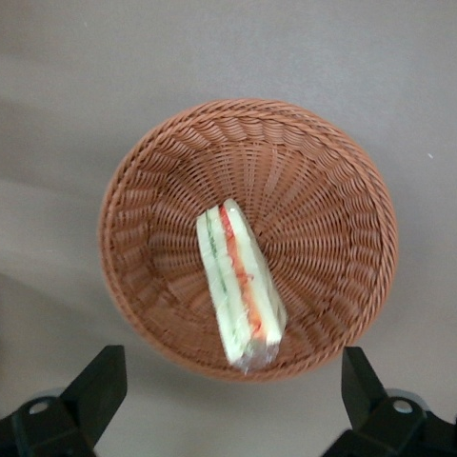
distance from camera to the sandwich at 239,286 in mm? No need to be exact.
About 330 mm.
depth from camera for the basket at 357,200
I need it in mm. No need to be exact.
About 369 mm.
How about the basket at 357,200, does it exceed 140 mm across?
Yes.
